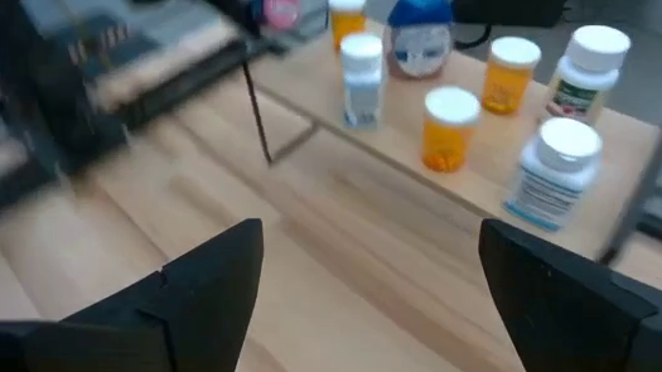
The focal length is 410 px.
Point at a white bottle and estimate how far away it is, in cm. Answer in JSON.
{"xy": [560, 160], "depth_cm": 27.9}
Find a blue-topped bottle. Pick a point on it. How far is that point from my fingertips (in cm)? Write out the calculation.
Where the fingertips would meet: at (376, 234), depth ≈ 10.9 cm
Blue-topped bottle: at (420, 18), depth ≈ 41.6 cm
Ahead = object depth − fingertip depth = 41.6 − 10.9 = 30.7 cm
Right of the fingertips ≈ 7.5 cm
Down from the fingertips ≈ -16.7 cm
Straight-line distance = √(ahead² + right² + down²) = √(30.7² + 7.5² + (-16.7)²) = 35.7 cm
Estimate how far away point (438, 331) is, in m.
0.42
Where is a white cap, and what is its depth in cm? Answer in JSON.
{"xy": [599, 46], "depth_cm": 34.0}
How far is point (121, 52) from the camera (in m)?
2.41
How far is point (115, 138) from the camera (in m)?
0.62
